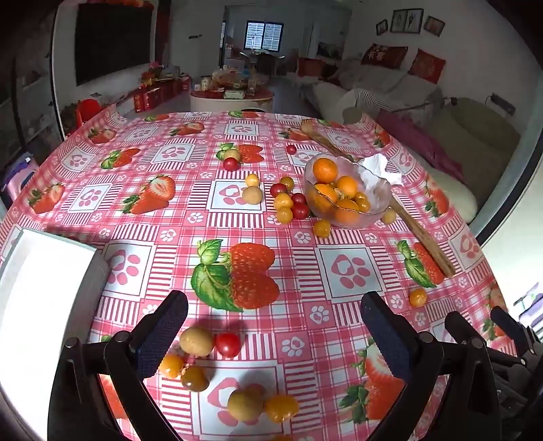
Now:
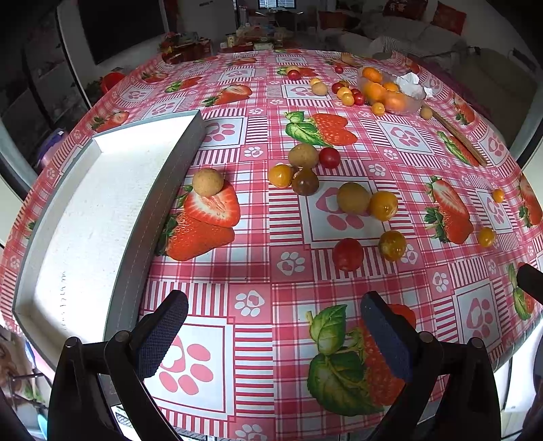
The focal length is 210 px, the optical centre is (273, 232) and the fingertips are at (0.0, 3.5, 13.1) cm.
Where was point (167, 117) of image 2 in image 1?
[73, 242]
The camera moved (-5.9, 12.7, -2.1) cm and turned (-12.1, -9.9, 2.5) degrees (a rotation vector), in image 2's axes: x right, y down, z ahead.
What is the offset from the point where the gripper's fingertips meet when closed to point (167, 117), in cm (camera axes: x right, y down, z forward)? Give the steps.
Match in image 1: (73, 242)
Lens distortion: too large to triangulate
Estimated depth ≈ 20.4 cm
Right of the camera ≈ -12.9 cm
Down from the camera ≈ -14.0 cm
From the fingertips = (right, down, depth) - fingertips = (-12.9, -14.0, 20.4) - (0.0, 3.5, 13.1) = (-12.9, -17.5, 7.3) cm
Between the fingers? no
